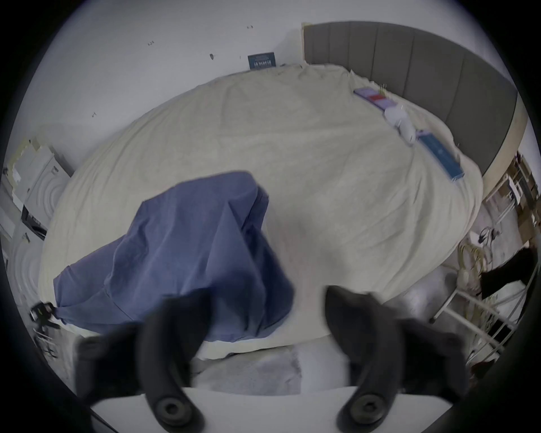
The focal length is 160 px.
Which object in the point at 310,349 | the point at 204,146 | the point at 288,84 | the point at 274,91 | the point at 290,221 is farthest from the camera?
the point at 288,84

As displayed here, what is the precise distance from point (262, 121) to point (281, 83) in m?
0.30

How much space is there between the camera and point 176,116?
407 millimetres

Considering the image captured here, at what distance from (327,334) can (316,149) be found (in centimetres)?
24.5

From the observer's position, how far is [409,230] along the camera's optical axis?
150 millimetres

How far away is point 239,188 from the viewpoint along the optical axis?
125 millimetres

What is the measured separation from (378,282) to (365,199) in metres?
0.10

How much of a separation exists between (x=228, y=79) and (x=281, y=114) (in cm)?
64.1

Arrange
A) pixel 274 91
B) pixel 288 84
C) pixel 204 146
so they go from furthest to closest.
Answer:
pixel 288 84 > pixel 274 91 > pixel 204 146

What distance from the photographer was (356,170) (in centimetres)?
20.2

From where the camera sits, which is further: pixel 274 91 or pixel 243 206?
pixel 274 91

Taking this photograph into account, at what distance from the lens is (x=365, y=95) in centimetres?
33.0

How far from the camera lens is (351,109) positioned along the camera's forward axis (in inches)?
11.58

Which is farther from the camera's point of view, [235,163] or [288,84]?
[288,84]

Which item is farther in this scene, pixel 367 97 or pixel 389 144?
pixel 367 97

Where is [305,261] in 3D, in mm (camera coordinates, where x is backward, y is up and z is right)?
(-155, -45, 35)

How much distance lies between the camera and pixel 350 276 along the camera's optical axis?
0.14 metres

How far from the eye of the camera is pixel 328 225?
0.558ft

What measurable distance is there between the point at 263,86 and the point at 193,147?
366mm

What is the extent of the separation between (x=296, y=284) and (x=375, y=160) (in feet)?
0.72

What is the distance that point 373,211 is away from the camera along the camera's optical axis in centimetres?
17.0

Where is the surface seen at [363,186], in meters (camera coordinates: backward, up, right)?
(-0.188, 0.040, 0.123)

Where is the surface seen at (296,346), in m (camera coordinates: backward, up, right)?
(-0.120, -0.124, 0.024)
